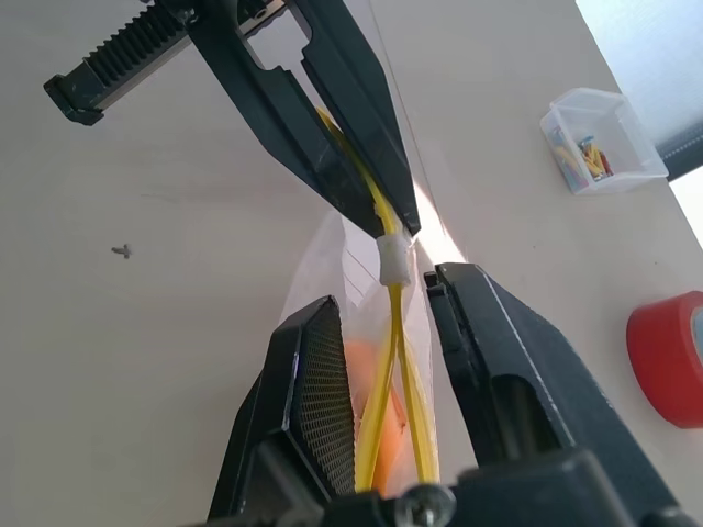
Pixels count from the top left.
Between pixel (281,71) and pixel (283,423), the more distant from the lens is pixel (281,71).
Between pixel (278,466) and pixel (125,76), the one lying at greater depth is pixel (125,76).
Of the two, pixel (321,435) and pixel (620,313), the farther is pixel (620,313).
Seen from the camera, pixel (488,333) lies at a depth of 6.5 centimetres.
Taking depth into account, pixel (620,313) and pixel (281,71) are 41.7 centimetres apart.
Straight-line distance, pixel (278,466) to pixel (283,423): 0.6 centimetres.
